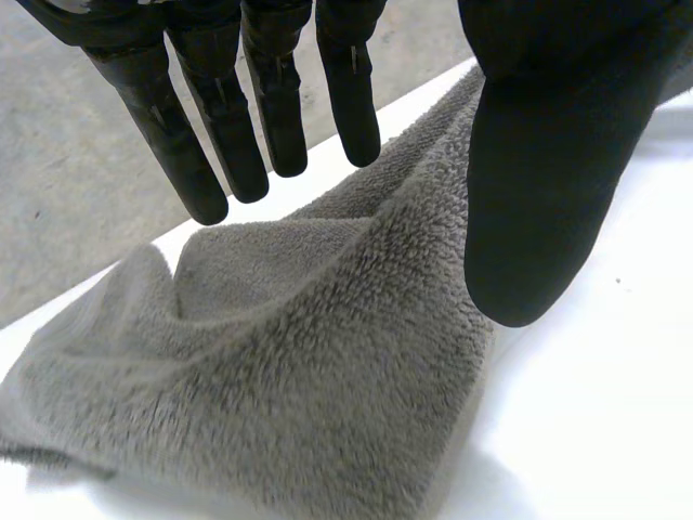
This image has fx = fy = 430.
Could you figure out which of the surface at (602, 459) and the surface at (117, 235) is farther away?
the surface at (117, 235)

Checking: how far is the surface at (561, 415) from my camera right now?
19.5 cm

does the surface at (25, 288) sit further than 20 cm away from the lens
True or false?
true

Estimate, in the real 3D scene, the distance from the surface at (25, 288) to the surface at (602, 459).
62.6 cm

